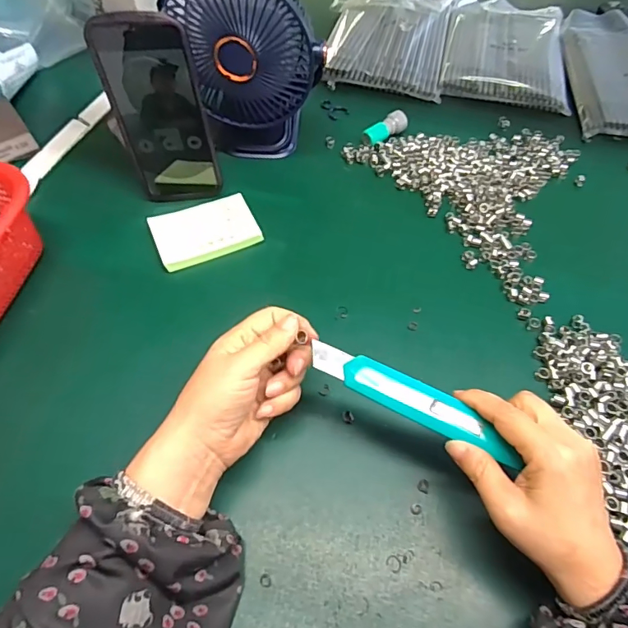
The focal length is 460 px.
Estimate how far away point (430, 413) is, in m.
0.29
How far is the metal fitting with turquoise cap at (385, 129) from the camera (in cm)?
56.6
